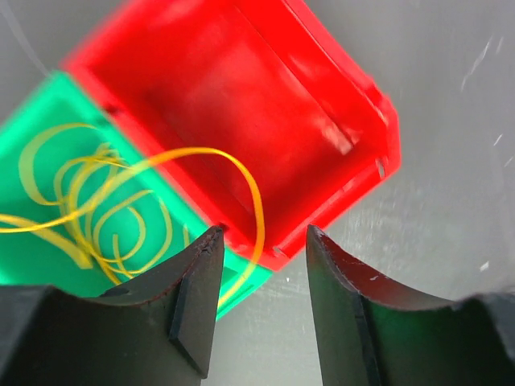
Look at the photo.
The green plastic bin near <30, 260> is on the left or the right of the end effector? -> left
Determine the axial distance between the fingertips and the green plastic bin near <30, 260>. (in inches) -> 0.7 in
